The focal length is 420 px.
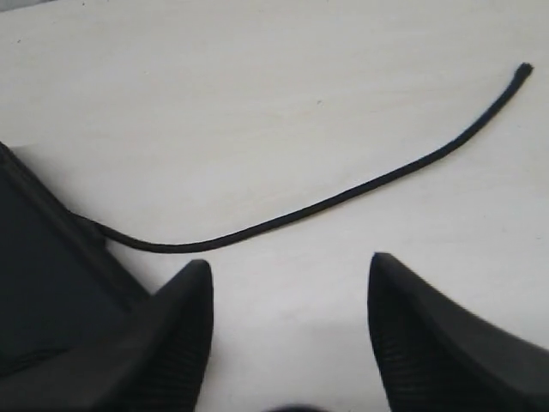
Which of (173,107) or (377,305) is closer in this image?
(377,305)

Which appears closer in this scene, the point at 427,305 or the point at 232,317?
the point at 427,305

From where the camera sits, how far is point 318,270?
0.30 meters

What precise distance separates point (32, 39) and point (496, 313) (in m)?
0.47

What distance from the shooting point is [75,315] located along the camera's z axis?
25.9cm

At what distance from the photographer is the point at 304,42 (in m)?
0.37

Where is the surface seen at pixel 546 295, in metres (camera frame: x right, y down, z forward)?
(0.177, 0.069, 0.276)

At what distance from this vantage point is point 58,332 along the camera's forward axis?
0.26 metres

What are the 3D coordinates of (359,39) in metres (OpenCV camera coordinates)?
(0.073, -0.126, 0.359)

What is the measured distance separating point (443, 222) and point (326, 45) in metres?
0.18

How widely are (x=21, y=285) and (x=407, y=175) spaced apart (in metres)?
0.27

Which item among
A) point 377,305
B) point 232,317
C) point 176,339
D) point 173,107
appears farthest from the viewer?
point 173,107

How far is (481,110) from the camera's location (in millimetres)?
322

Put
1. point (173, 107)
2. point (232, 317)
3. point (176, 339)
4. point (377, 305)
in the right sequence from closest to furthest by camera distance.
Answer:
point (176, 339)
point (377, 305)
point (232, 317)
point (173, 107)

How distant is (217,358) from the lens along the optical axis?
0.30 meters

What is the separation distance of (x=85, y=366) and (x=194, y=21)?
37.4 centimetres

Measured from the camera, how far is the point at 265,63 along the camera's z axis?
0.37m

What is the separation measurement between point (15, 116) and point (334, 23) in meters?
0.30

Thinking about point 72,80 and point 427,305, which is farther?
point 72,80

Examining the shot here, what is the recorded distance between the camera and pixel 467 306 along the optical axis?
282mm

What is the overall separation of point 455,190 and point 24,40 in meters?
0.42

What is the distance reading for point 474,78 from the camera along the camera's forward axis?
0.33 meters

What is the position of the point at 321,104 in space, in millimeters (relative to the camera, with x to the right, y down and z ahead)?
(39, -70, 346)
